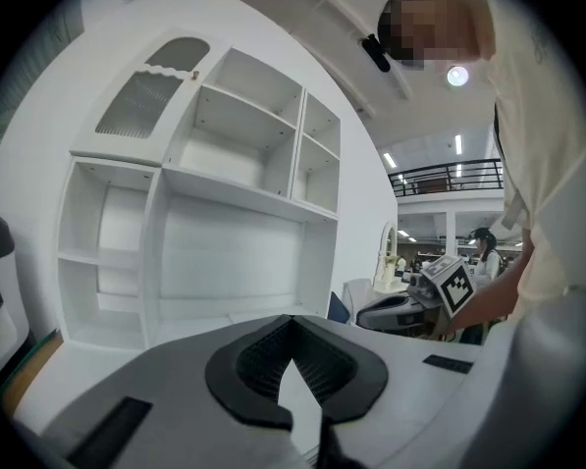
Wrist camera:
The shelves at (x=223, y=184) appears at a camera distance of 15.8in.
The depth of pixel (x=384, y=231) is 66.8in.
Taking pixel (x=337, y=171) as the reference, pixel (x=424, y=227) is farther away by 136.6in.
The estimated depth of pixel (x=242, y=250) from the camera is 26.2in.
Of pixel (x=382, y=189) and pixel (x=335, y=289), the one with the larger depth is pixel (x=382, y=189).
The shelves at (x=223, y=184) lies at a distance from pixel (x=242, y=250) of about 13.6in.
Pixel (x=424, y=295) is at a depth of 7.1in.
